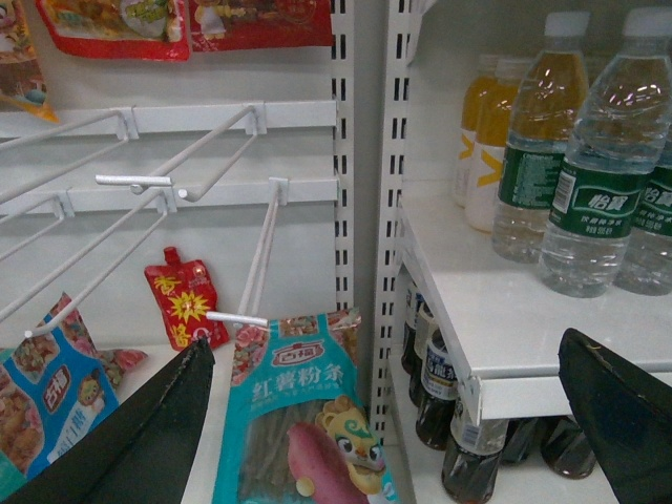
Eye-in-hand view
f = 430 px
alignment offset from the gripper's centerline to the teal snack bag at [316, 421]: Left 0.040 metres, down 0.334 metres
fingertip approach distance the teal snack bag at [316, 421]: 0.253 metres
